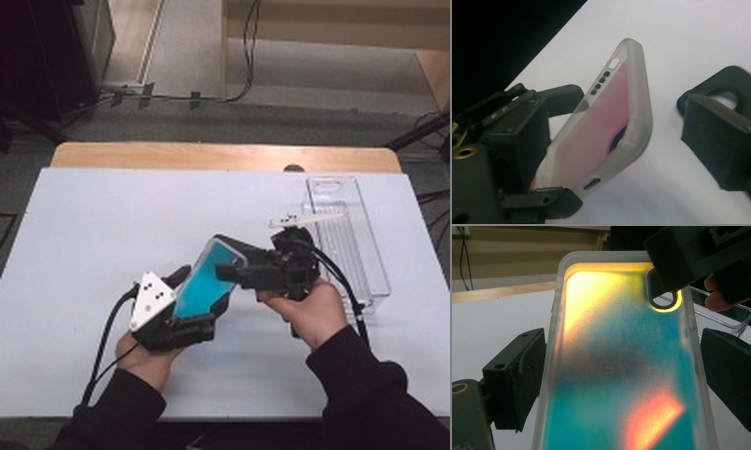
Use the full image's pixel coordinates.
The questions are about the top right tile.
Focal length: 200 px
The spot at (719, 34) is how far from the spot at (648, 172)?
A: 29.5 cm
B: 19.7 cm
C: 13.2 cm
B
I'd like the distance from the camera to the spot at (666, 124).
A: 23.0 cm
B: 41.4 cm
A
Compared with the spot at (709, 141), is the spot at (719, 34) closer to the camera?
A: No
B: Yes
A
